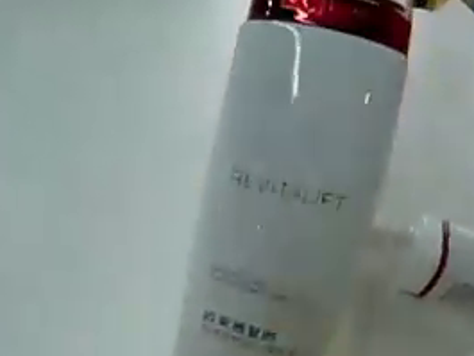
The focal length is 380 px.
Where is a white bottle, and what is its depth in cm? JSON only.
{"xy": [308, 118], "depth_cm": 6.9}
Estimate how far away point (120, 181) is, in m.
0.203
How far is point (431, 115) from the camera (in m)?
0.243
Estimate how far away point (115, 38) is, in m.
0.329
